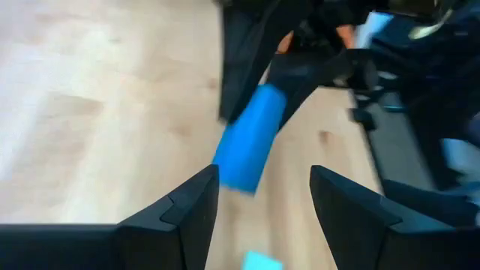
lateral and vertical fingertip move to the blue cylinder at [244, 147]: Left: 1 cm; up: 1 cm
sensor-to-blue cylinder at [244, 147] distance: 13 cm
